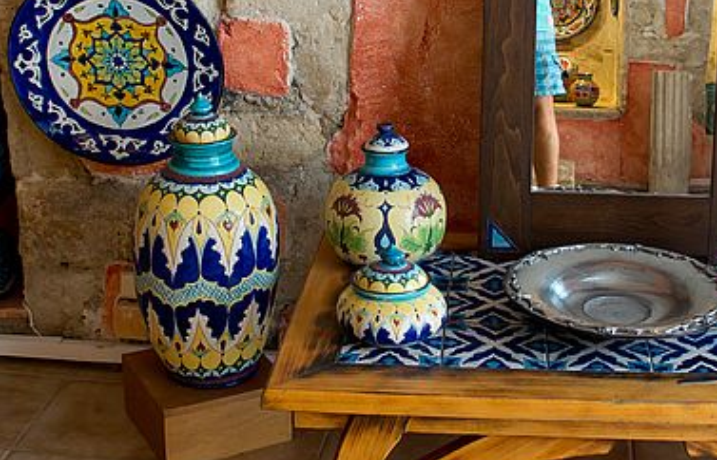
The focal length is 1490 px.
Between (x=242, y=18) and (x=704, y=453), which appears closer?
(x=704, y=453)

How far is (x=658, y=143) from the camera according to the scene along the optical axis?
270cm

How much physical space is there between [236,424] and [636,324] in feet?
2.64

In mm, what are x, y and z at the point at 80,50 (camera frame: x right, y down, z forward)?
(-546, -354, 2944)

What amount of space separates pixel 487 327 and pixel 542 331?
0.09 metres

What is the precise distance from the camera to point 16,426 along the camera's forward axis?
9.72 feet

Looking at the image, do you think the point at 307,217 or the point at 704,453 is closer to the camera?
the point at 704,453

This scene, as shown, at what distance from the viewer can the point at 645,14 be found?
8.70 ft

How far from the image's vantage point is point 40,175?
10.1ft

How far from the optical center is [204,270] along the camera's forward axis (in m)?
2.57

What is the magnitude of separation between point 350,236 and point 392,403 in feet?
1.41

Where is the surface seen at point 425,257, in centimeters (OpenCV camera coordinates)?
(12, 5, 269)

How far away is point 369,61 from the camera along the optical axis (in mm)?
2868

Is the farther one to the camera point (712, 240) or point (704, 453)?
point (712, 240)

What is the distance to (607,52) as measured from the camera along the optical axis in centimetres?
268

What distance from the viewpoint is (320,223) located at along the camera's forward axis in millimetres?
2996

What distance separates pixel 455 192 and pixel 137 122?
2.11ft

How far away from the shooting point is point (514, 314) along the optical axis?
249 cm

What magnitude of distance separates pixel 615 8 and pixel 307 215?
2.46 ft

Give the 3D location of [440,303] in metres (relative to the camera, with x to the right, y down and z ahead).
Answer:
(0.13, 0.12, 2.39)

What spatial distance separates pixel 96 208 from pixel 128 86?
0.92 ft
